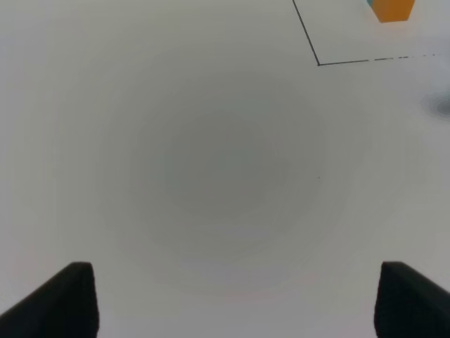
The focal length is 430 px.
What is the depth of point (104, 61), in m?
0.531
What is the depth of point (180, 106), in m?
0.487
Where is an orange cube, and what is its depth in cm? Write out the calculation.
Pixel: (389, 10)
Edges: (374, 11), (410, 11)
Size in the image = 410 - 374 = 36 px
Real size ≈ 4.8 cm
Depth = focal length · real size / size in the image = 430 · 4.8 / 36 = 57.3 cm
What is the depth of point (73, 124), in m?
0.467
